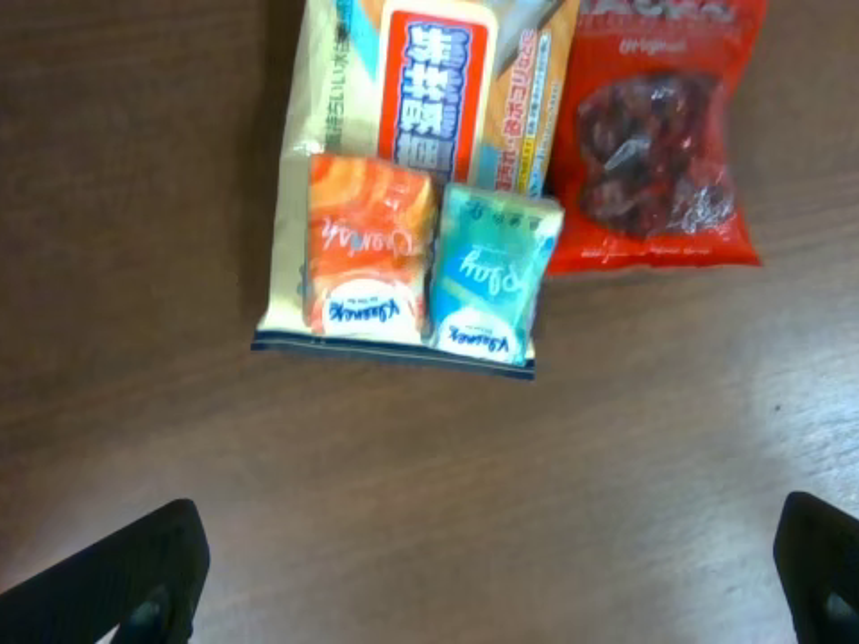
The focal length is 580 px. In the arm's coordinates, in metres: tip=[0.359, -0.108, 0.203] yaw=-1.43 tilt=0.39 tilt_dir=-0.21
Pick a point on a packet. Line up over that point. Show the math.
Packet: pixel (639, 177)
Spot straight below the gripper: (441, 361)
Gap right in the picture ≈ 0.094 m
Gap up in the picture ≈ 0.086 m
Picture right, in the arm's axes = (cos(yaw), sin(yaw)) = (cos(-1.43), sin(-1.43)) = (0.140, -0.990)
Picture up, in the arm's axes = (-sin(yaw), cos(yaw)) = (0.990, 0.140)
Move = gap right × picture right + gap up × picture up = 0.094 × (0.140, -0.990) + 0.086 × (0.990, 0.140) = (0.098, -0.081) m
New position = tip + move = (0.359, -0.108) + (0.098, -0.081) = (0.457, -0.189) m
Distance to move = √(0.098² + (-0.081)²) = 0.127 m
Already lined up (within 0.02 m)? 0.127 ≥ 0.02, so no
